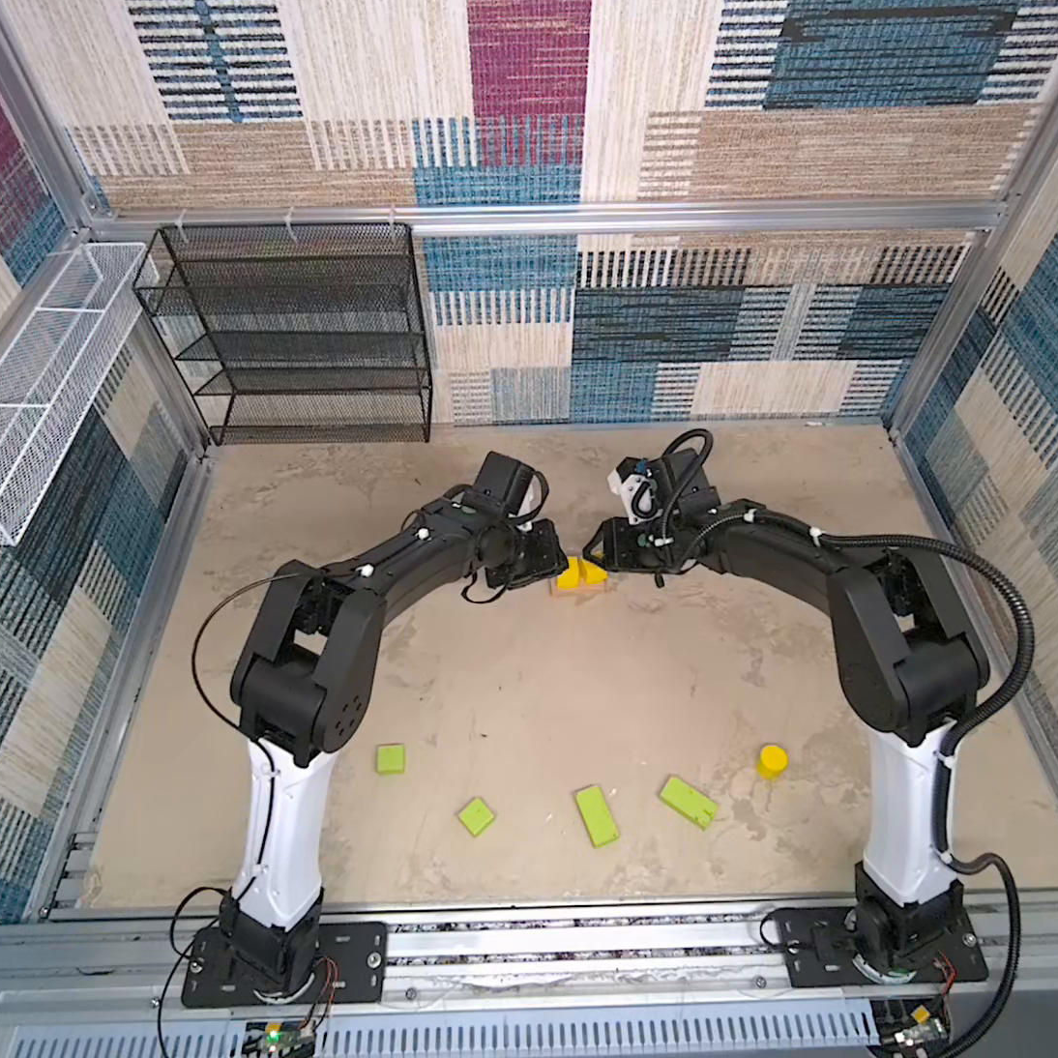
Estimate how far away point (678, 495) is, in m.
0.813
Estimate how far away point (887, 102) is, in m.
0.868
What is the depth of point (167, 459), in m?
1.198
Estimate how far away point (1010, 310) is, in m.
0.986
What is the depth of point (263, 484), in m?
1.162
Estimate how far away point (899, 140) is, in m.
0.906
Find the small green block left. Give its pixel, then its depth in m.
(391, 758), 0.873 m
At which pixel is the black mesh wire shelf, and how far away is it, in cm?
(278, 333), 112.2 cm
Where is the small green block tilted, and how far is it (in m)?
(475, 816), 0.834 m
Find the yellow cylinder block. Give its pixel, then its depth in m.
(774, 758), 0.857 m
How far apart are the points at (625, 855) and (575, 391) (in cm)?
70.8
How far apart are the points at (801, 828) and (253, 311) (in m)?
1.001
